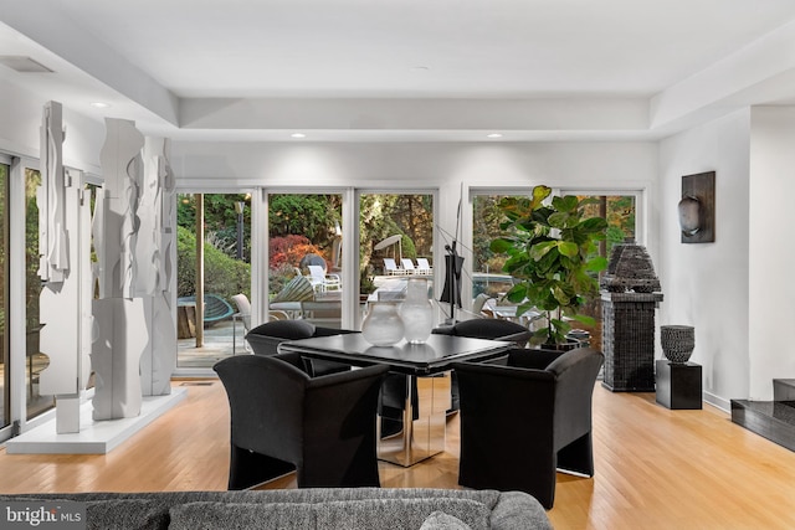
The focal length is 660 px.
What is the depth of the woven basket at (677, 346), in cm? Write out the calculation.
Edge pixels: (677, 324), (677, 363)
Real size ~ 31.6 cm
Apparent size = 363 - 324 = 39 px
Distance = focal length * real size / apparent size = 660 * 31.6 / 39 = 534.8 cm
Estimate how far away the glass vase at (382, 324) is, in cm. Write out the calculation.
Edge pixels: (382, 301), (382, 346)
Real size ~ 26.2 cm
Apparent size = 346 - 301 = 45 px
Distance = focal length * real size / apparent size = 660 * 26.2 / 45 = 384.3 cm
